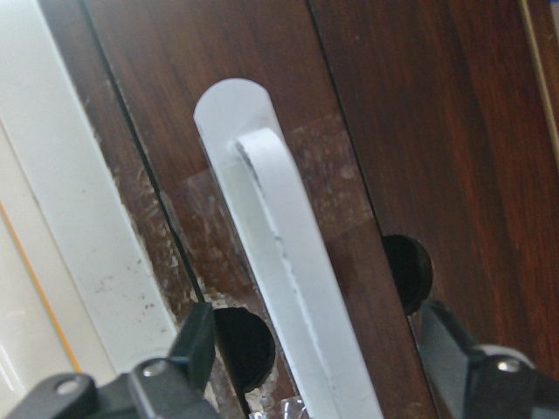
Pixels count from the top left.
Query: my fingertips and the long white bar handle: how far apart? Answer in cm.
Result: Roughly 6.3 cm.
